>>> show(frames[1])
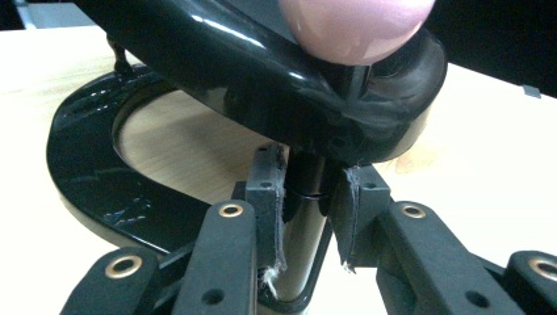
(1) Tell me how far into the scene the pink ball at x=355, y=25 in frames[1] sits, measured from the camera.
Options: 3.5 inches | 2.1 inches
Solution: 2.1 inches
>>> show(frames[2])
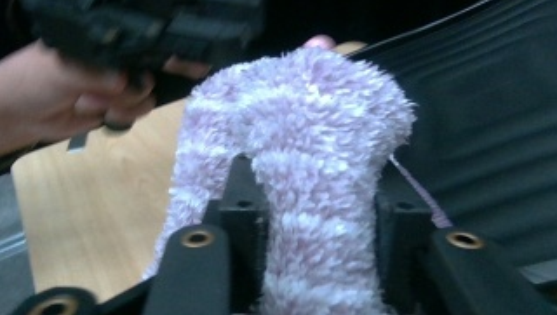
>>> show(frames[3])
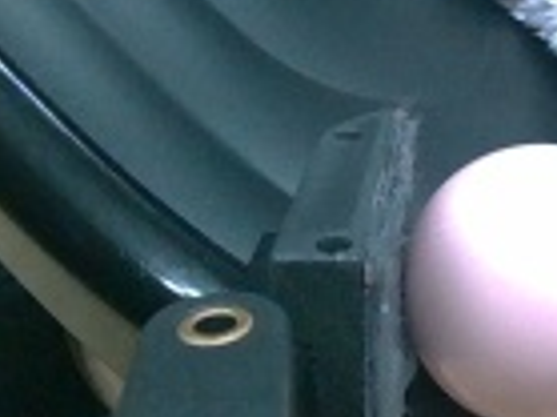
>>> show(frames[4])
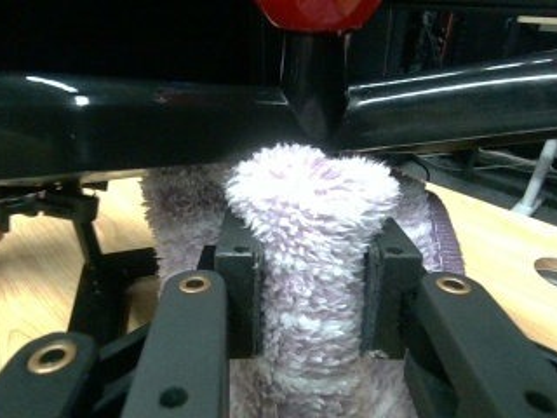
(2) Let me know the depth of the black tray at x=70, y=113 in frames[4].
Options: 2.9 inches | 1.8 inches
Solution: 2.9 inches
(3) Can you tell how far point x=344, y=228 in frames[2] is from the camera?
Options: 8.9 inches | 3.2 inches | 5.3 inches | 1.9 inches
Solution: 3.2 inches
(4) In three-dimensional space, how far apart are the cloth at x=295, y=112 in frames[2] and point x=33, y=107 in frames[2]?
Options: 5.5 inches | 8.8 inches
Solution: 8.8 inches
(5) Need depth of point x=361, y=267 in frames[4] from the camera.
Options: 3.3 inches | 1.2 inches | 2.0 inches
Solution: 3.3 inches
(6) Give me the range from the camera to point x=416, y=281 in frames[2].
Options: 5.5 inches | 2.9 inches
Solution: 2.9 inches
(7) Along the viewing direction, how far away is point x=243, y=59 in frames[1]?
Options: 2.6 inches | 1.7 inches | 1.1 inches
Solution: 2.6 inches
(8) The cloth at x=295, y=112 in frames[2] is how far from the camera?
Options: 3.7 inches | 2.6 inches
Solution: 3.7 inches
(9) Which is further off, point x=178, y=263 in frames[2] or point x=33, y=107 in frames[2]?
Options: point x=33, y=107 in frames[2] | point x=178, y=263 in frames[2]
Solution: point x=33, y=107 in frames[2]
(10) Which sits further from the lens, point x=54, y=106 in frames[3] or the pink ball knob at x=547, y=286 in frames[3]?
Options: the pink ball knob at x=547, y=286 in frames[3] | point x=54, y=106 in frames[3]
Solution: point x=54, y=106 in frames[3]
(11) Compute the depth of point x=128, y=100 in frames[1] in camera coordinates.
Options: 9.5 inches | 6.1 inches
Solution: 9.5 inches
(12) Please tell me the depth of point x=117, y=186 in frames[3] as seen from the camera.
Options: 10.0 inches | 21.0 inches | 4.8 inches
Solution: 4.8 inches
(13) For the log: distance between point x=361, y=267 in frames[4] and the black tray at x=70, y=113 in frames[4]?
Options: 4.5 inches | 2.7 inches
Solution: 2.7 inches
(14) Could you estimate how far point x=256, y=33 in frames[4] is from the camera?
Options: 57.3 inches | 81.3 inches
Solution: 57.3 inches
